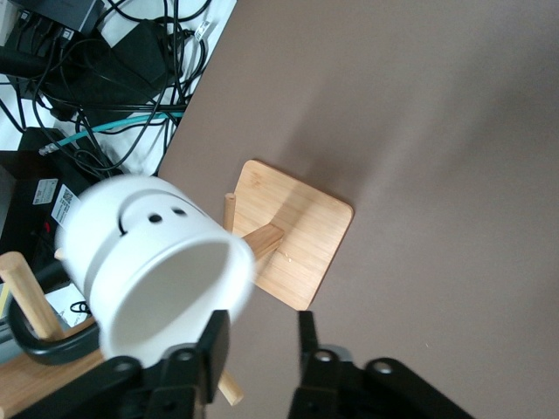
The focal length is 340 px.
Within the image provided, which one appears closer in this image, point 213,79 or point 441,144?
point 441,144

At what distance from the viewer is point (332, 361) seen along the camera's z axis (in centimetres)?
11.5

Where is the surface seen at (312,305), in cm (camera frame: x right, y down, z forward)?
(4.1, 12.6, 46.1)

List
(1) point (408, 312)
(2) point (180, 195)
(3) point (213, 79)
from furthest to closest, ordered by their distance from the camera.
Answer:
(3) point (213, 79)
(1) point (408, 312)
(2) point (180, 195)

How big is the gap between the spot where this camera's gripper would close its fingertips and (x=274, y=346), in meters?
0.355

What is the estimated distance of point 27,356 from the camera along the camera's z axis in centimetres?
17.4

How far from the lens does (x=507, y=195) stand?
13.90 inches

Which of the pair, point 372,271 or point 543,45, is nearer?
point 543,45

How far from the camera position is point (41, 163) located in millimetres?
552

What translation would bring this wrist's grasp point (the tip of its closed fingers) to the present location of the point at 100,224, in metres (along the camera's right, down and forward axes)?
(-0.082, -0.056, 0.007)

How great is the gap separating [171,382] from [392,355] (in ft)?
1.291

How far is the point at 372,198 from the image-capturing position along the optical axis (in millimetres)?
409

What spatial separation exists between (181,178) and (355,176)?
26.3 cm

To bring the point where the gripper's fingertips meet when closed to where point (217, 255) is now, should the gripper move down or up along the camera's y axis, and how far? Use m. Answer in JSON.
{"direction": "up", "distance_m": 0.038}

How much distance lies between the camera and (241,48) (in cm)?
44.6

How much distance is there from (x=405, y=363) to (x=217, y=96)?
1.417ft

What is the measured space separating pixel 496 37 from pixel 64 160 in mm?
618

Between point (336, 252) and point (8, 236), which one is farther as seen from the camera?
point (8, 236)

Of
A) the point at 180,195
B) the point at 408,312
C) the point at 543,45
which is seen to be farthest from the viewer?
the point at 408,312

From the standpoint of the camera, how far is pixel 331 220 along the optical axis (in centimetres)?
42.4

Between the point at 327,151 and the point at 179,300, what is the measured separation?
28.3cm

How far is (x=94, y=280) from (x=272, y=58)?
0.363 m

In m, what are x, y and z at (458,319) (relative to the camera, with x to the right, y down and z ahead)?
(0.205, 0.123, 0.390)

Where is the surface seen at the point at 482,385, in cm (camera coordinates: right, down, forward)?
(23.3, 20.1, 39.0)

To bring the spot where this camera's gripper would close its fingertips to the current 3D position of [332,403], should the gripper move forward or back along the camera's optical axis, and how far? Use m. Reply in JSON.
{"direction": "back", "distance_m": 0.077}

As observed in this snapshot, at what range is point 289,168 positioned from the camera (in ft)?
1.458

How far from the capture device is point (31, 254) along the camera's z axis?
60.7cm
